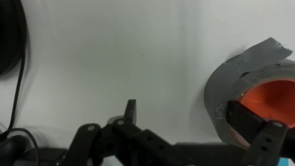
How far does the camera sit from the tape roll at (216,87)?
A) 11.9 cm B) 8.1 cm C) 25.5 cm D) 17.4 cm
D
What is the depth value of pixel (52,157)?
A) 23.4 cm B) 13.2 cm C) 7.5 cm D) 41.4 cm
A
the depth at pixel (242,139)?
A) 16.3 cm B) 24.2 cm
A
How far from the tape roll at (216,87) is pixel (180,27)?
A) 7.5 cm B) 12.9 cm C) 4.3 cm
A
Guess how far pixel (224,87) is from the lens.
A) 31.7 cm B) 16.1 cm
B
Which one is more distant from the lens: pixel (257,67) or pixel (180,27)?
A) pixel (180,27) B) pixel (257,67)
A
